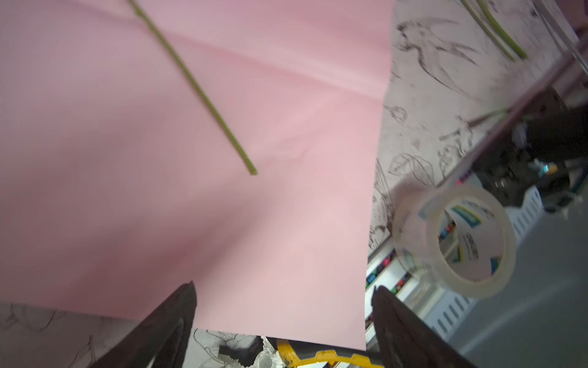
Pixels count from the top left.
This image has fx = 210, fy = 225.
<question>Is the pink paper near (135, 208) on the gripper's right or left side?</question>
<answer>Left.</answer>
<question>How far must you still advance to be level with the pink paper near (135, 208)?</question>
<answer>102 millimeters.</answer>
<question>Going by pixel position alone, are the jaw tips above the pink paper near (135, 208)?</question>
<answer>No.</answer>
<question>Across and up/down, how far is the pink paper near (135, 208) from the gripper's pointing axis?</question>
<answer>135 millimeters left; 22 millimeters down.</answer>
